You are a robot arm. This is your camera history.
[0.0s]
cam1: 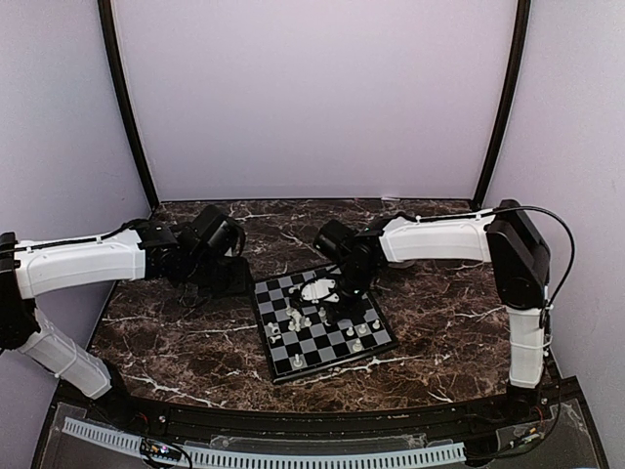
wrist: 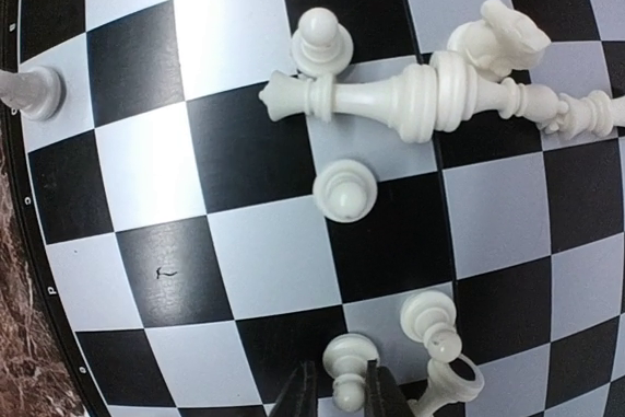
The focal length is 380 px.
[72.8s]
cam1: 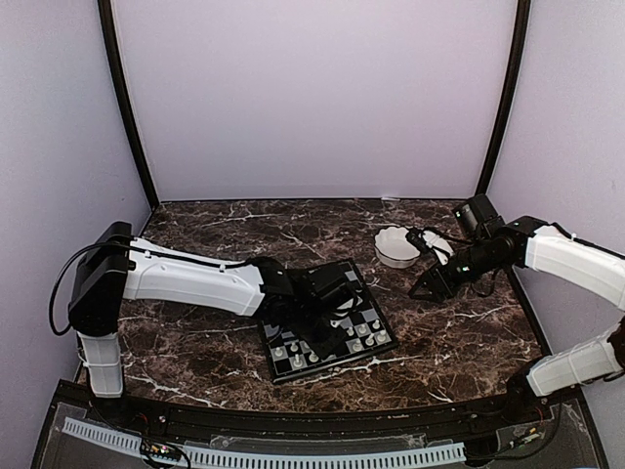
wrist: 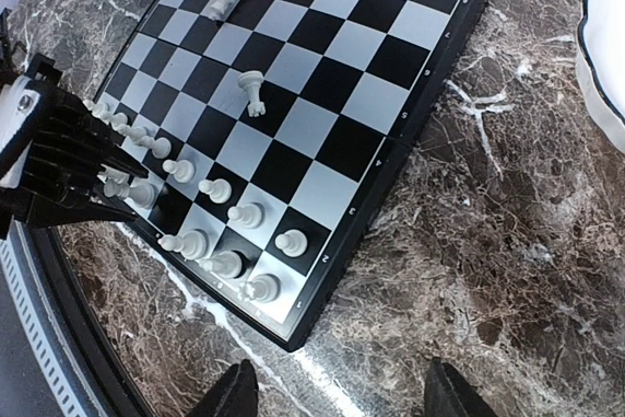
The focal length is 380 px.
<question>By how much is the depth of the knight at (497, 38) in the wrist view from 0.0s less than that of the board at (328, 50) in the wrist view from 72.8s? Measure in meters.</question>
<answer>0.166 m</answer>
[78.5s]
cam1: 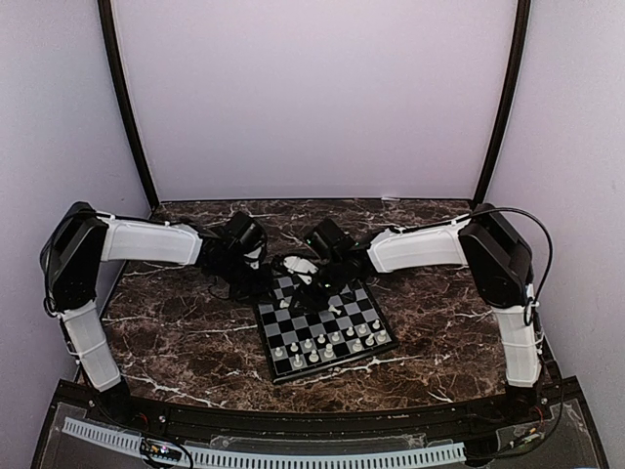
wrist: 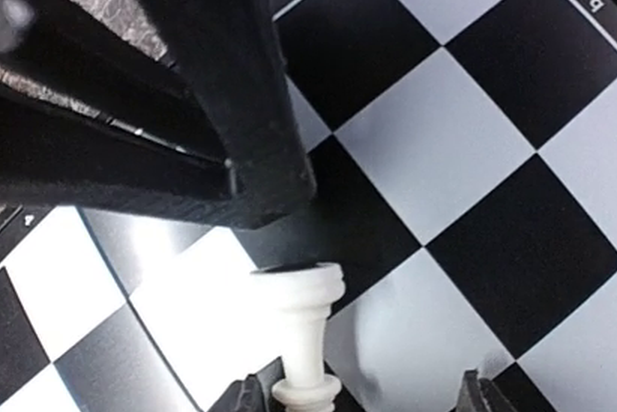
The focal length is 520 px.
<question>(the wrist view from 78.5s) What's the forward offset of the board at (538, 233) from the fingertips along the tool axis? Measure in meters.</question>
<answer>0.022 m</answer>
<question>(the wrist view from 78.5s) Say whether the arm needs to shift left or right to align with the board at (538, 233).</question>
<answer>right</answer>
